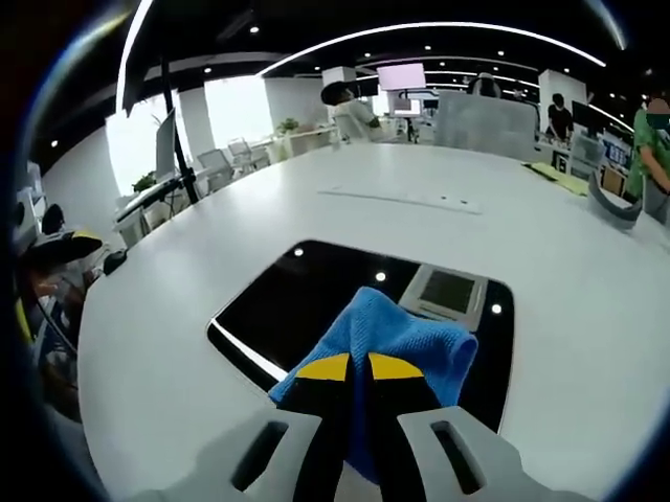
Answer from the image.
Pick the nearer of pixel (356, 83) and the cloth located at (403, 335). the cloth located at (403, 335)
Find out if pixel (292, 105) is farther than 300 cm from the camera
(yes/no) yes
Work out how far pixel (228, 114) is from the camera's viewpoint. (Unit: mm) 3967 mm
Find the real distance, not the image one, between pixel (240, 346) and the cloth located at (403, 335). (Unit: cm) 11.7 cm
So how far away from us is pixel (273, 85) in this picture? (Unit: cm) 444.8 cm
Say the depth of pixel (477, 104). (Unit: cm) 63.4 cm
